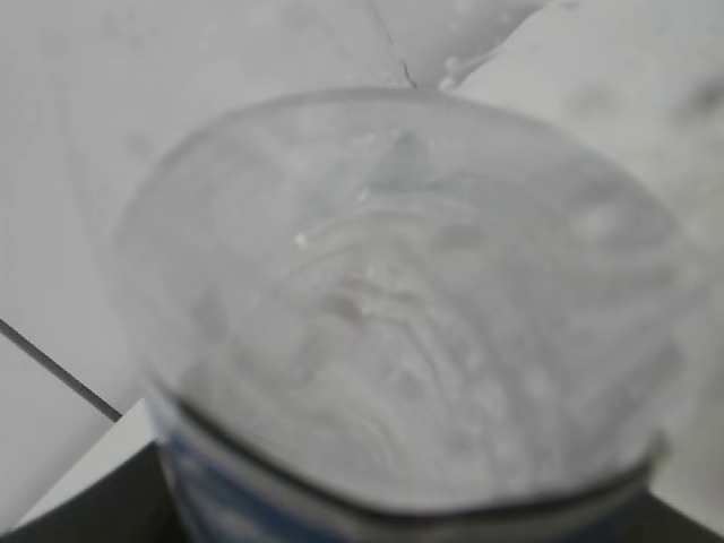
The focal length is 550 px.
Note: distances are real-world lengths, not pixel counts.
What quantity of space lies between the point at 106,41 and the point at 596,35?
37.7cm

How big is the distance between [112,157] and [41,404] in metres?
0.18

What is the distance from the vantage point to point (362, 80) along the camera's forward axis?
1.657 ft

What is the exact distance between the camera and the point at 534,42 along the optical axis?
20.54 inches

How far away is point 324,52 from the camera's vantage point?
47.8 cm

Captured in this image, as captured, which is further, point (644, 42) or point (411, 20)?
point (411, 20)

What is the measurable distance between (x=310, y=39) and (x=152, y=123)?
15.3 cm

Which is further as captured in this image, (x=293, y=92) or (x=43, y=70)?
(x=293, y=92)

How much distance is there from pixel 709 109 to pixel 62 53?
1.299ft

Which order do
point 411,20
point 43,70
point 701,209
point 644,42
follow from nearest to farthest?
point 701,209 → point 43,70 → point 644,42 → point 411,20

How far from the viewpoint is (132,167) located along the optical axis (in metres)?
0.40

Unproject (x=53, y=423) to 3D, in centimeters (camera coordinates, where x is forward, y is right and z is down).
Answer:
(39.0, -21.4, 11.9)

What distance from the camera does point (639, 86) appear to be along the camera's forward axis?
0.37 m

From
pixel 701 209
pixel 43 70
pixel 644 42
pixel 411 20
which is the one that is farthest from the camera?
pixel 411 20

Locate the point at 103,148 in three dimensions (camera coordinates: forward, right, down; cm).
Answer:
(38.5, -17.7, -7.2)

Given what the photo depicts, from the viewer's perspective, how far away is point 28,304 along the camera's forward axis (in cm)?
37.0

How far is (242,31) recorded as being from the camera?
17.04 inches

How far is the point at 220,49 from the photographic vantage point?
16.69 inches

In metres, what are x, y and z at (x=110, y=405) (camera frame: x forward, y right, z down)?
(0.410, -0.184, 0.111)

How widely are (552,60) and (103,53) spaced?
34.9 cm

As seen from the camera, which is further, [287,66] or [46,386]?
[287,66]

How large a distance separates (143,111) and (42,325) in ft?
0.53

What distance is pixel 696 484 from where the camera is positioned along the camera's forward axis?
7.13 inches
